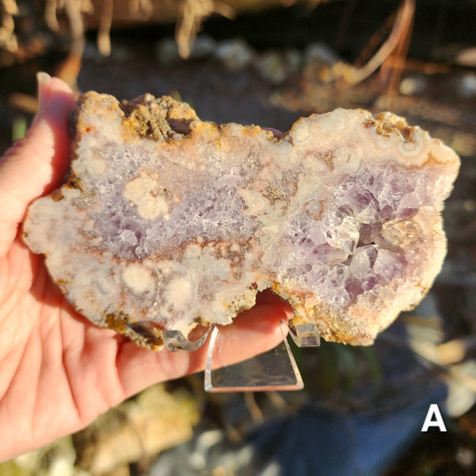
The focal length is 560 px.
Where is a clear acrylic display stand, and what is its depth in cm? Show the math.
Position in the image: (252, 368)
Opposite edges: (169, 349), (316, 346)
Size in the image = sqrt((316 - 169)^2 + (349 - 346)^2) = 147 px
Real size: about 5.4 cm
Depth = focal length * real size / size in the image = 560 * 5.4 / 147 = 20.6 cm
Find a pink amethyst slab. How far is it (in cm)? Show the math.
Position in the image: (244, 218)
Opposite edges: (27, 218), (440, 218)
Size in the image = 440 - 27 = 413 px
Real size: about 13.1 cm
Depth = focal length * real size / size in the image = 560 * 13.1 / 413 = 17.8 cm
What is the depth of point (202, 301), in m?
0.178
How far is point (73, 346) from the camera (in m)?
0.204
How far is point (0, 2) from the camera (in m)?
0.276
